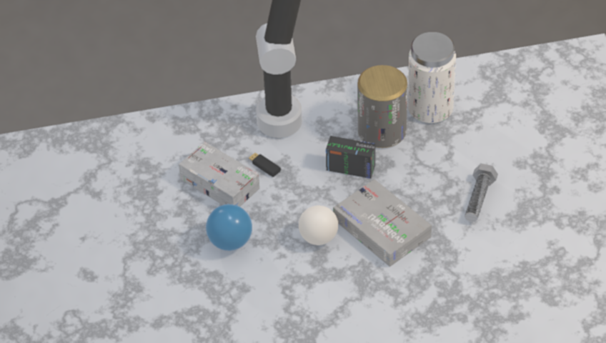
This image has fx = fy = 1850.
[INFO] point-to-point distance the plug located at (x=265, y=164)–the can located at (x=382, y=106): 20 cm.
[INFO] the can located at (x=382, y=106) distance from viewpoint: 271 cm.
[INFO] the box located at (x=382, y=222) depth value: 264 cm.
